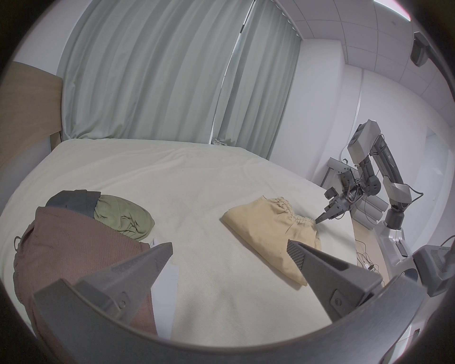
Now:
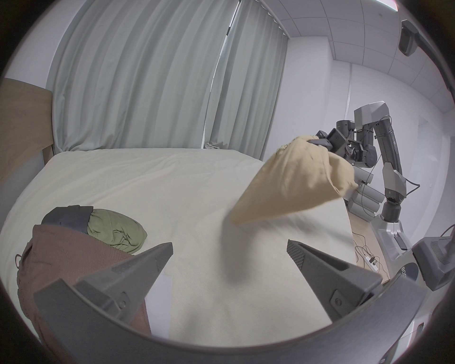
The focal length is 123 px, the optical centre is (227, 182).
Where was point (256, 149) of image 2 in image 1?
[264, 148]
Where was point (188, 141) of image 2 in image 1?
[197, 136]
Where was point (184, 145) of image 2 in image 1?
[192, 140]
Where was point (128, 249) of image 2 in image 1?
[135, 236]
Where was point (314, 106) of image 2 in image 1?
[324, 109]
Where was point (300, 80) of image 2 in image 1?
[311, 82]
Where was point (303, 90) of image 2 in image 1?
[313, 92]
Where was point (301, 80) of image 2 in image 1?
[312, 82]
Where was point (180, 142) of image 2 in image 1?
[188, 136]
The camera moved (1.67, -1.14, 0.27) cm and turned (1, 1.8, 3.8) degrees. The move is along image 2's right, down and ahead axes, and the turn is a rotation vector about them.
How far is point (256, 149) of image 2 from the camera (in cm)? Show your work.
Match in image 1: (264, 148)
Lens distortion: small
Corrected for the turn = (264, 148) rotated by (-1, -1.8, -3.8) degrees = (257, 148)
Disparity in x = 257 − 256 = 1 px, too small to triangulate
Estimated depth ≈ 207.9 cm
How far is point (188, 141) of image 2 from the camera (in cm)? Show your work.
Match in image 1: (197, 136)
Lens distortion: small
Corrected for the turn = (197, 136) rotated by (-1, -1.8, -3.8) degrees = (190, 140)
Disparity in x = 190 − 188 = 2 px, too small to triangulate
Estimated depth ≈ 126.3 cm
